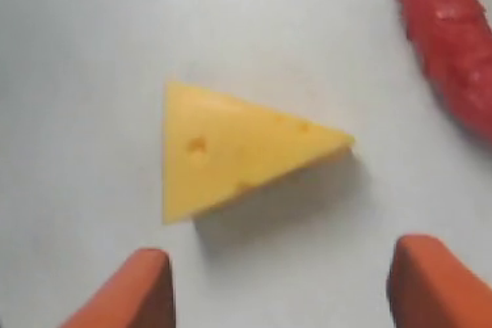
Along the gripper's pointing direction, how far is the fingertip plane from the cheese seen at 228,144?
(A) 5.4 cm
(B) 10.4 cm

B

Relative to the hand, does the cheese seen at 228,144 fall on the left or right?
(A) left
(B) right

A

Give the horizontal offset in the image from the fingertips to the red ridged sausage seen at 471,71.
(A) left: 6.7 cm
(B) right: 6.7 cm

B

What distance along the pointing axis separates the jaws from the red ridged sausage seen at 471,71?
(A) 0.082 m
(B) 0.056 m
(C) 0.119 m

C

